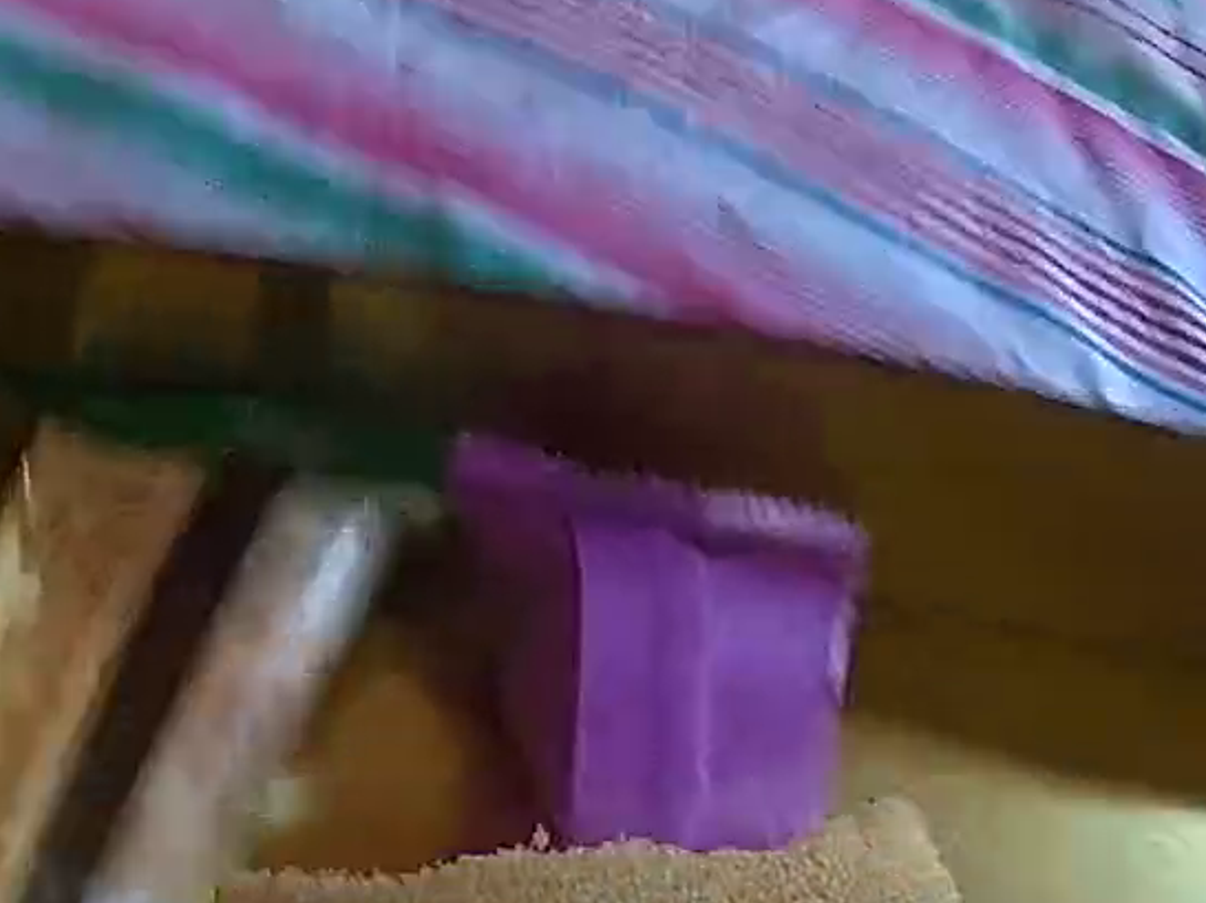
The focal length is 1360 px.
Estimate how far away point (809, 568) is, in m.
0.163
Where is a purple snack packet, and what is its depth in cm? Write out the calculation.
Location: (676, 628)
Edges: (503, 637), (842, 686)
Apparent span = √((842 − 503)² + (686 − 637)²) = 343 px
Physical span ≈ 3.9 cm
Depth = focal length × physical span ÷ apparent span = 1360 × 3.9 ÷ 343 = 15.5 cm
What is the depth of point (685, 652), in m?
0.150
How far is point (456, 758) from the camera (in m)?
0.173
